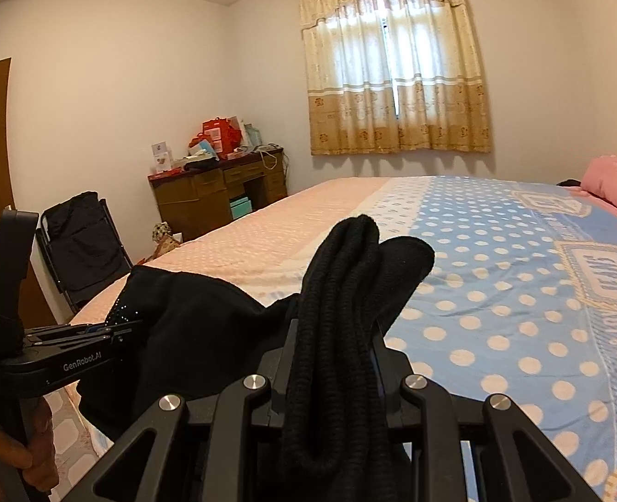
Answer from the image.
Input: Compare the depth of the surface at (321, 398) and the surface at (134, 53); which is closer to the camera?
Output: The surface at (321, 398)
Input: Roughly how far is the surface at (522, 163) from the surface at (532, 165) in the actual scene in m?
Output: 0.09 m
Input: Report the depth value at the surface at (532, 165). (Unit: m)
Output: 1.60 m
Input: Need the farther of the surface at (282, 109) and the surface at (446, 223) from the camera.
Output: The surface at (282, 109)
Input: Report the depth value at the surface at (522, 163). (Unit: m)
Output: 1.65 m
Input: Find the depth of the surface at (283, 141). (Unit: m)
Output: 2.62 m
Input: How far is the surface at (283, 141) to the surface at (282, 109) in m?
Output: 0.32 m
